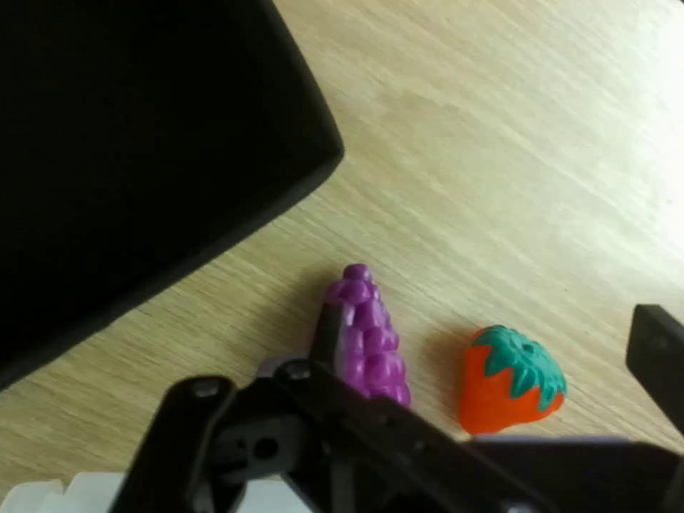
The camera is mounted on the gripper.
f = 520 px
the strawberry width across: 1.7 in
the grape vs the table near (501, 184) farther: the table
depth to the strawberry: 8.2 in
